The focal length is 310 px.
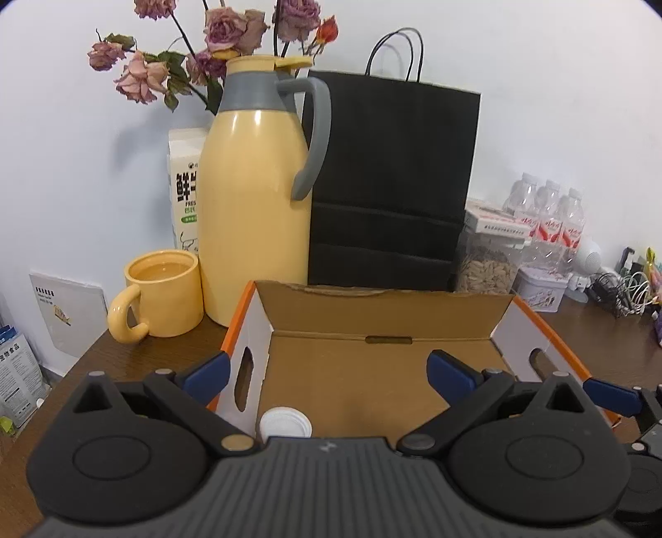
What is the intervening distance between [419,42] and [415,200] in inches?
12.03

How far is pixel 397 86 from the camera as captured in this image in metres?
0.371

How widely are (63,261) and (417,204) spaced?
3.113 ft

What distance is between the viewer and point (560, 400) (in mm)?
73

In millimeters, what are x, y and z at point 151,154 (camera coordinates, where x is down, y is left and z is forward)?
(-254, 372, 534)

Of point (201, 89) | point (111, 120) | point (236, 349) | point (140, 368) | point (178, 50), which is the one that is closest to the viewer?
point (236, 349)

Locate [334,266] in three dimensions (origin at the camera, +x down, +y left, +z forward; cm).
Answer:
(-1.6, -0.8, 48.2)

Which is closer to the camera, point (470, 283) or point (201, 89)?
point (201, 89)

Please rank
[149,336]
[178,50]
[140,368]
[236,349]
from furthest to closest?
[178,50], [149,336], [140,368], [236,349]

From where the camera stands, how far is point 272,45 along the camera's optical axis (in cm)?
34.3

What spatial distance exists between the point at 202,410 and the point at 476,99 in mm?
463

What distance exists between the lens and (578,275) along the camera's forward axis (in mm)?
520

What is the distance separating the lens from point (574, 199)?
469mm

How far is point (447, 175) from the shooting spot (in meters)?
0.406

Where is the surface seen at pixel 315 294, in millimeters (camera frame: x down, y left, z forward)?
(19, 15, 337)

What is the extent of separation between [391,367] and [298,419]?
13.1 cm

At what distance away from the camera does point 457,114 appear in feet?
1.199

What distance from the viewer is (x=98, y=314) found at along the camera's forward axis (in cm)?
72.1

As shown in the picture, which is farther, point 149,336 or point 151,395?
point 149,336

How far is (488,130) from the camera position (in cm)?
47.2

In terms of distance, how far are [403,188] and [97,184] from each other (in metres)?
0.685

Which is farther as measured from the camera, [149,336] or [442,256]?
[442,256]
